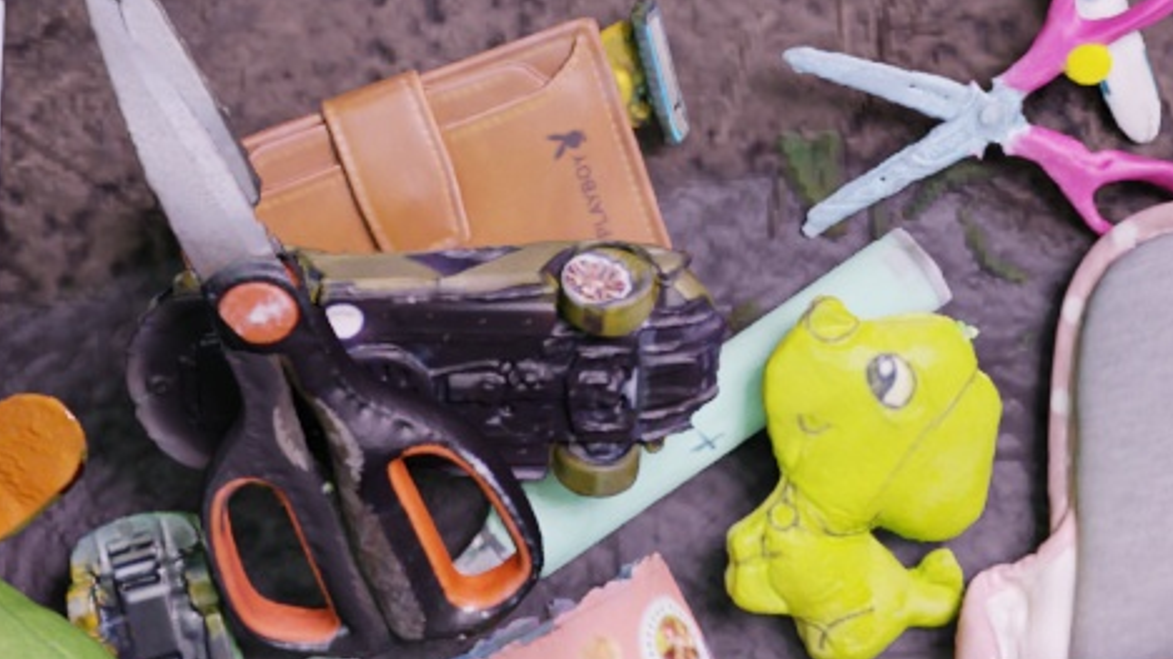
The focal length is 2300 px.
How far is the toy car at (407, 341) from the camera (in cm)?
60.8
